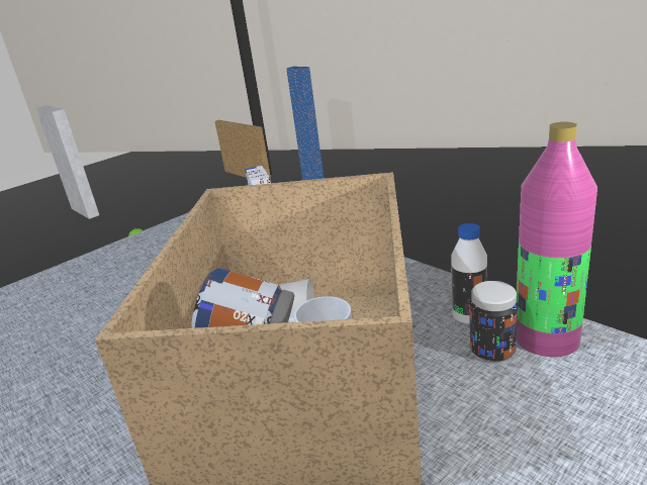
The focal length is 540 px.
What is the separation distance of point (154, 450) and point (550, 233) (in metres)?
0.522

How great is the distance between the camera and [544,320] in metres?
0.714

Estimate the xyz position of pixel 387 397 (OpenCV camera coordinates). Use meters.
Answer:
(0.062, 0.150, 0.516)

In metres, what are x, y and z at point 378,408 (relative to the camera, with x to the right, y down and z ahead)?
(0.054, 0.162, 0.523)

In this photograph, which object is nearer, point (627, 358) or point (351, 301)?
point (627, 358)

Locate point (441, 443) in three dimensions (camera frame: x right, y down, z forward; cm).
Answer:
(13.8, 23.5, 62.7)

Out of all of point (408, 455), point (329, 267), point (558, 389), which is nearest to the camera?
point (408, 455)

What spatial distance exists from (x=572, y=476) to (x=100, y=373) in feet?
2.172

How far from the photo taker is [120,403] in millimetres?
546

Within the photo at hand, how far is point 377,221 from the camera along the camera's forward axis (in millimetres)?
860

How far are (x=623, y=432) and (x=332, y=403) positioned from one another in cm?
34.7

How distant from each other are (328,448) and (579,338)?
403 millimetres

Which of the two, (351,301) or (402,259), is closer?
(402,259)

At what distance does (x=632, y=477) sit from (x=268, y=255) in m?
0.583

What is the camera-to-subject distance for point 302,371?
1.671ft

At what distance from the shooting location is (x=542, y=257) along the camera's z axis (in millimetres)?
677

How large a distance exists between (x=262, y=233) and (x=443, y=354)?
34.4 centimetres

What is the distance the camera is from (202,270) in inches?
31.11

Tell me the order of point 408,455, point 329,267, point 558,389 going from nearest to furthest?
point 408,455
point 558,389
point 329,267

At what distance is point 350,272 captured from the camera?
0.905m

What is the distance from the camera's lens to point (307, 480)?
57.6 centimetres

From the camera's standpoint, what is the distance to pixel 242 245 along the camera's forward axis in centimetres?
89.7

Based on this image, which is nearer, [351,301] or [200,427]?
[200,427]
